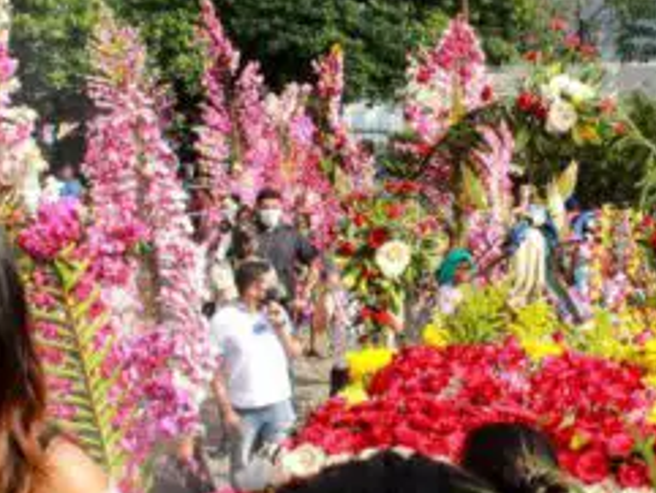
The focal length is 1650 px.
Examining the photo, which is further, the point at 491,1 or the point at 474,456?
the point at 491,1

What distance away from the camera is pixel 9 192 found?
19.9 feet

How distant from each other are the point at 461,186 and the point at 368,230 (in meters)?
0.63

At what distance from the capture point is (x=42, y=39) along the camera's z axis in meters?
42.4

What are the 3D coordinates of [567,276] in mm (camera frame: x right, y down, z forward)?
(1388, 174, 9517)

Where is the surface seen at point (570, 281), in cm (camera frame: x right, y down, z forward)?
(141, 21, 955)

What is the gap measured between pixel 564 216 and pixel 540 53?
186 centimetres

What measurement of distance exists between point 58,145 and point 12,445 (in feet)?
127

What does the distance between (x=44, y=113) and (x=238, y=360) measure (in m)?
34.9

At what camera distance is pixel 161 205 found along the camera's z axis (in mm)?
9312

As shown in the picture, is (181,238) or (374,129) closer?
(181,238)

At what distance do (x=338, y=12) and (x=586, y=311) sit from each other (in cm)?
3567

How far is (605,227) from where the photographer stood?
377 inches

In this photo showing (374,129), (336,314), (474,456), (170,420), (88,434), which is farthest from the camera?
(374,129)

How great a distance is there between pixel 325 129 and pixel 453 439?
1760 cm

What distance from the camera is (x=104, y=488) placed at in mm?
2808

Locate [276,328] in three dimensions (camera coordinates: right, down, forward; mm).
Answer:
(-318, 512, 10468)

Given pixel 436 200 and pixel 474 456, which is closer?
pixel 474 456

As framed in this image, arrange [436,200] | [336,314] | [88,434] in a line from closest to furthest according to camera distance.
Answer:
[88,434]
[436,200]
[336,314]

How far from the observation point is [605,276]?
9.70 meters

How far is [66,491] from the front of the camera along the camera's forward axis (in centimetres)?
274

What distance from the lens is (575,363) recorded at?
164 inches

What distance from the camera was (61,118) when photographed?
143ft
